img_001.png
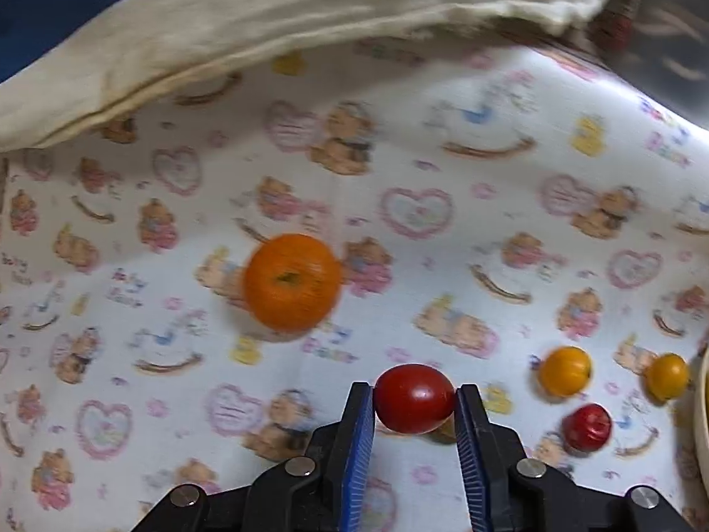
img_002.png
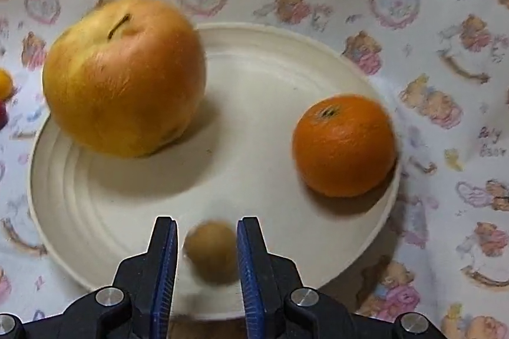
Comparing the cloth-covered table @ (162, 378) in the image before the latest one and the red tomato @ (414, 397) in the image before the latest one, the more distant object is the cloth-covered table.
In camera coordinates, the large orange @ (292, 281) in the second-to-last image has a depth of 0.167 metres.
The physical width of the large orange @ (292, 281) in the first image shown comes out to 0.047 metres.
